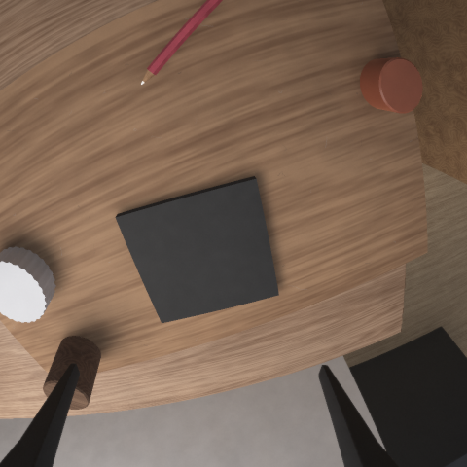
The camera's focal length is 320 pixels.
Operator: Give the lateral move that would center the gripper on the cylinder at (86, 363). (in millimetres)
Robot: Approximately 97mm left.
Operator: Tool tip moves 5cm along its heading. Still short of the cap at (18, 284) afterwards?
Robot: yes
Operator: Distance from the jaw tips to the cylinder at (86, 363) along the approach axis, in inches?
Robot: That'd be 3.4in.
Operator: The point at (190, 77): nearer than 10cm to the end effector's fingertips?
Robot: no
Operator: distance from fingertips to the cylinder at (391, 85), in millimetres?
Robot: The gap is 192mm.
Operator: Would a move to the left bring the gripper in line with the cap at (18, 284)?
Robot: yes
